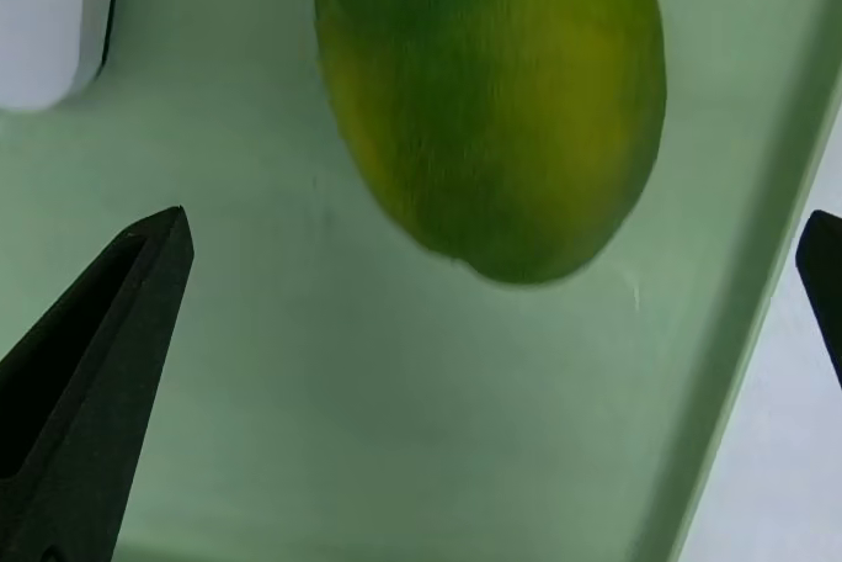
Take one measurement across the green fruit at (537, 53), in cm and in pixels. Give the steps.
Physical size ≈ 6.3 cm
Edge pixels: (318, 66), (664, 47)
Size in pixels = √((664 - 318)² + (66 - 47)²) = 347 px
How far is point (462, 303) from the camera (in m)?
0.208
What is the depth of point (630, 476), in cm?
22.1
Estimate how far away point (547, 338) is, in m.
0.210
